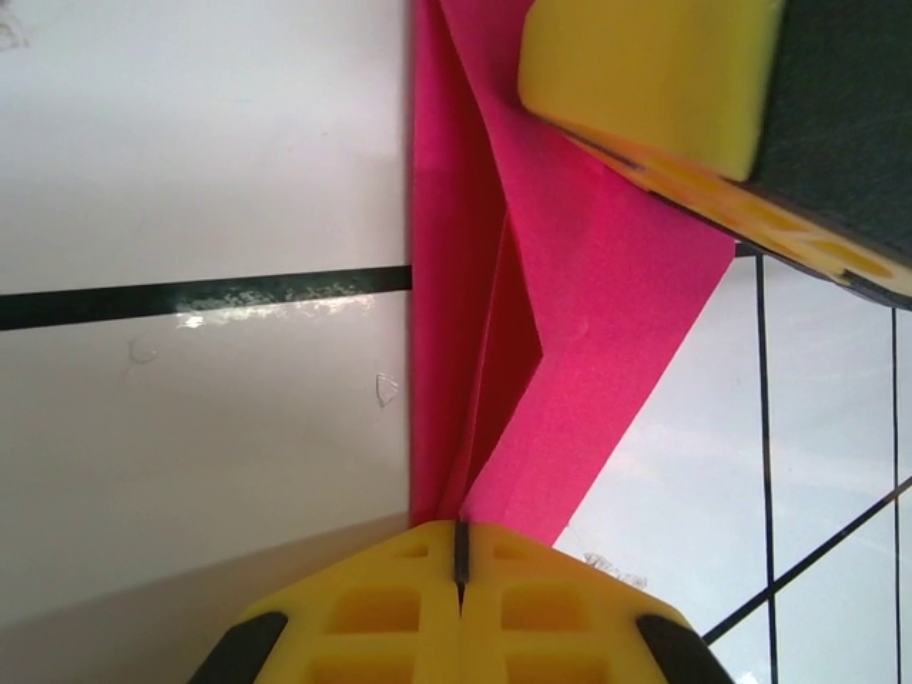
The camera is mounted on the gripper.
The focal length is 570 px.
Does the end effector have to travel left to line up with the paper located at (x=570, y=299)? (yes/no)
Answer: no
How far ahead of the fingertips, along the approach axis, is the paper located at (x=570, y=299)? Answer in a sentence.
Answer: The axial distance from the jaws to the paper located at (x=570, y=299) is 31 millimeters.
